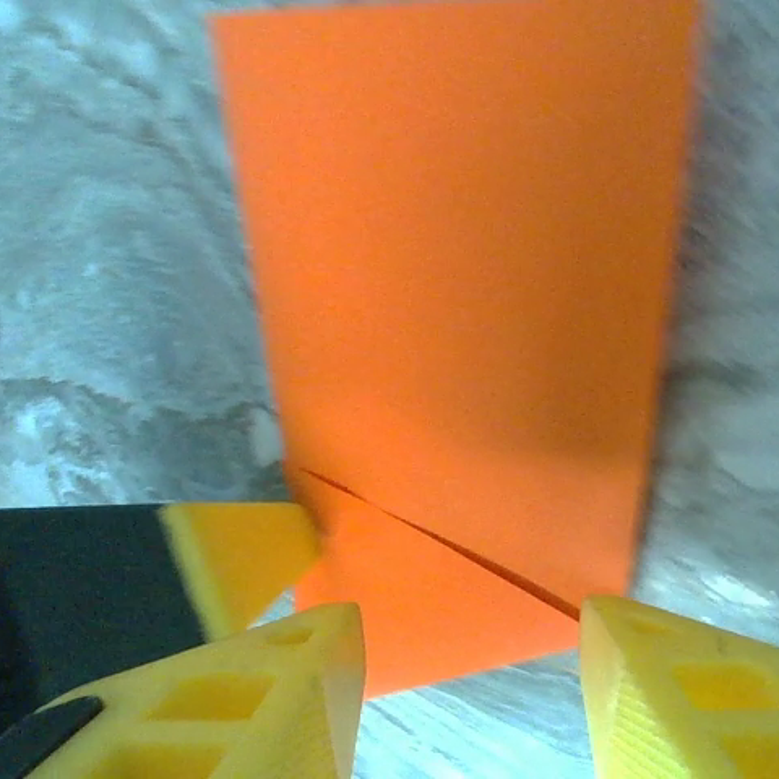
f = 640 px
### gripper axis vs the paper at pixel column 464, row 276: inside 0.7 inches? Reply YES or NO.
NO

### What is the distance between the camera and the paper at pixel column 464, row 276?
About 4.5 inches

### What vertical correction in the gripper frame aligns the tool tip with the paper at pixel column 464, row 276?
Up by 1.6 inches

